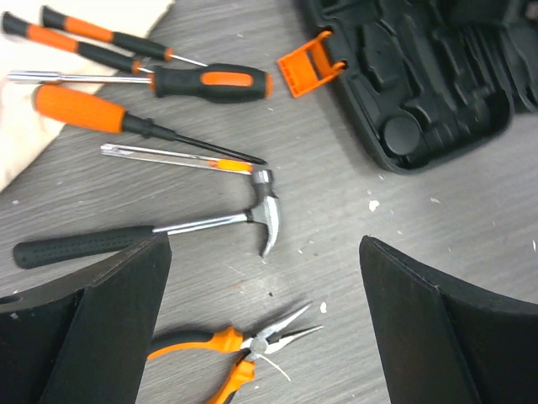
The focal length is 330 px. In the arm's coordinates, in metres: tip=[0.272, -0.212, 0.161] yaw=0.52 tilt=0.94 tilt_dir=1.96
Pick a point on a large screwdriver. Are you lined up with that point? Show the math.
Large screwdriver: pixel (68, 105)
Going straight down, the gripper lands at: (236, 229)
Offset right in the image ≈ -0.132 m
Offset up in the image ≈ 0.094 m
Image right, in the arm's axes = (cos(yaw), sin(yaw)) = (cos(0.52), sin(0.52)) = (0.868, 0.497)
Image up, in the arm's axes = (-sin(yaw), cos(yaw)) = (-0.497, 0.868)
Move = offset right · image right + offset up · image up = -0.132 · (0.868, 0.497) + 0.094 · (-0.497, 0.868) = (-0.161, 0.016) m
Goal = tip + move = (0.272, -0.212) + (-0.161, 0.016) = (0.111, -0.196) m
Length of the move = √((-0.161)² + 0.016²) = 0.162 m
Lined up (within 0.02 m)? 0.162 ≥ 0.02, so no
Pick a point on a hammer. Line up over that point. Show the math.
Hammer: pixel (30, 254)
Going straight down, the gripper lands at: (236, 229)
Offset right in the image ≈ -0.160 m
Offset up in the image ≈ -0.019 m
Image right, in the arm's axes = (cos(yaw), sin(yaw)) = (cos(0.52), sin(0.52)) = (0.868, 0.497)
Image up, in the arm's axes = (-sin(yaw), cos(yaw)) = (-0.497, 0.868)
Move = offset right · image right + offset up · image up = -0.160 · (0.868, 0.497) + (-0.019) · (-0.497, 0.868) = (-0.129, -0.096) m
Goal = tip + move = (0.272, -0.212) + (-0.129, -0.096) = (0.143, -0.308) m
Length of the move = √((-0.129)² + (-0.096)²) = 0.161 m
Lined up already (within 0.02 m)? 0.161 ≥ 0.02, so no
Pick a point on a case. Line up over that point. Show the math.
Case: pixel (438, 75)
Going straight down, the gripper lands at: (236, 229)
Offset right in the image ≈ 0.182 m
Offset up in the image ≈ 0.143 m
Image right, in the arm's axes = (cos(yaw), sin(yaw)) = (cos(0.52), sin(0.52)) = (0.868, 0.497)
Image up, in the arm's axes = (-sin(yaw), cos(yaw)) = (-0.497, 0.868)
Move = offset right · image right + offset up · image up = 0.182 · (0.868, 0.497) + 0.143 · (-0.497, 0.868) = (0.087, 0.215) m
Goal = tip + move = (0.272, -0.212) + (0.087, 0.215) = (0.359, 0.003) m
Length of the move = √(0.087² + 0.215²) = 0.232 m
Lined up already (within 0.02 m)? 0.232 ≥ 0.02, so no
